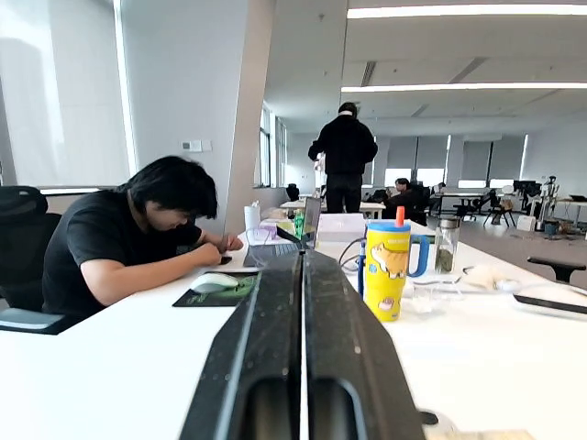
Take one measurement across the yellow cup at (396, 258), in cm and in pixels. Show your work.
True size ≈ 19.7 cm
Edge pixels: (394, 319), (398, 225)
Apparent size = √((398 − 394)² + (319 − 225)²) = 94 px
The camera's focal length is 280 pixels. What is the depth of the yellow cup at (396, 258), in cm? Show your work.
Distance from the camera = focal length × true size ÷ apparent size = 280 × 19.7 ÷ 94 = 58.7 cm
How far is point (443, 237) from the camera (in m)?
0.87
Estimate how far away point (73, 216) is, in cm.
77.4
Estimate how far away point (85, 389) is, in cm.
38.9
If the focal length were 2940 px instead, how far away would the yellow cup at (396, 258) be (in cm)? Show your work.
Distance from the camera = focal length × true size ÷ apparent size = 2940 × 19.7 ÷ 94 = 616.1 cm
